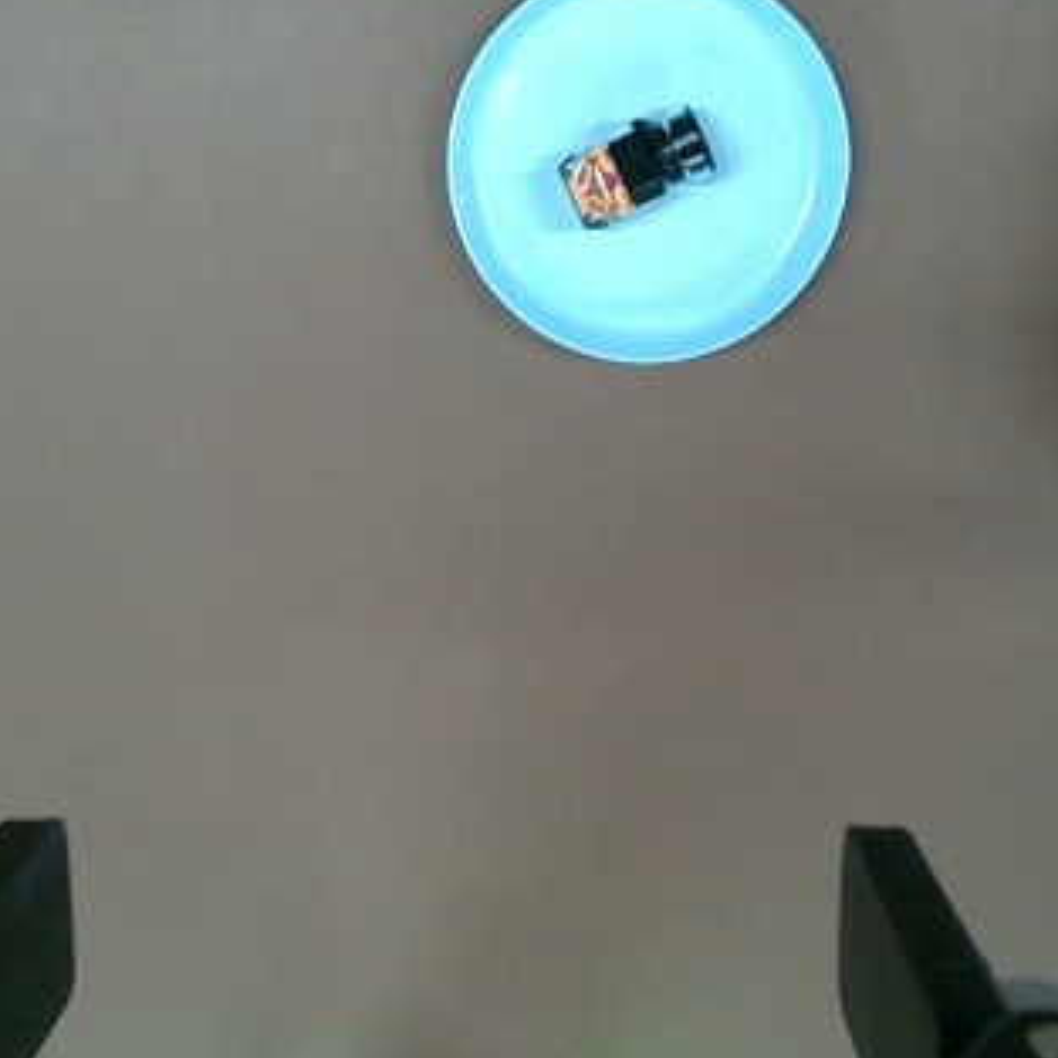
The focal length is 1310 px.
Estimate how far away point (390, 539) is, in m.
0.67
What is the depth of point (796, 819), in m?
0.69
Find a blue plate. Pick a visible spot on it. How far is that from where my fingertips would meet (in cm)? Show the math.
Where the fingertips would meet: pixel (455, 898), depth ~ 16.4 cm
Blue plate: pixel (637, 35), depth ~ 60.5 cm
Forward = object depth - fingertip depth = 60.5 - 16.4 = 44.1 cm
Right of the fingertips ~ 5.6 cm
Down from the fingertips ~ -23.2 cm
Distance = sqrt(forward**2 + right**2 + down**2) = sqrt(44.1**2 + 5.6**2 + (-23.2)**2) = 50.1 cm
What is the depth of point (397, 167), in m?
0.63
